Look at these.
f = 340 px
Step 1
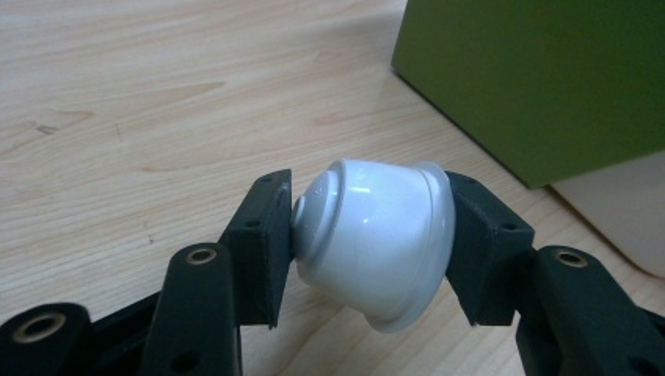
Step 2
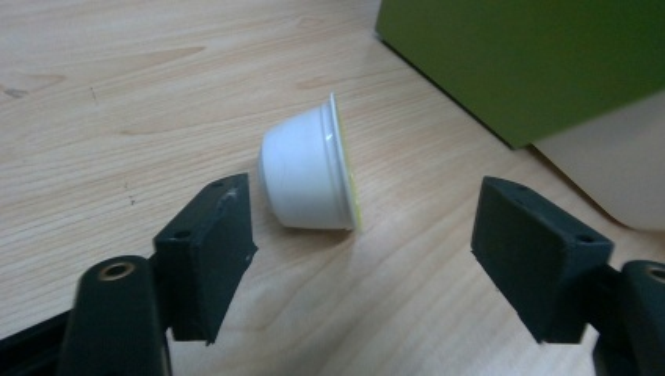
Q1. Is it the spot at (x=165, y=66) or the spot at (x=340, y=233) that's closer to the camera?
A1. The spot at (x=340, y=233).

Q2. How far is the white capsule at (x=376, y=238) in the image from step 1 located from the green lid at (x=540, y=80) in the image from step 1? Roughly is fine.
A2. About 122 millimeters.

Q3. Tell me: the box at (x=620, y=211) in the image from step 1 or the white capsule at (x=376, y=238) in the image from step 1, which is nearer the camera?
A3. The white capsule is closer.

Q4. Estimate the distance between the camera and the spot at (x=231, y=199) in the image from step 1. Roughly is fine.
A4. About 155 millimeters.

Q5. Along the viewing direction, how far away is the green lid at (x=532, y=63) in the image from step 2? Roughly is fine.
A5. Roughly 151 millimeters from the viewpoint.

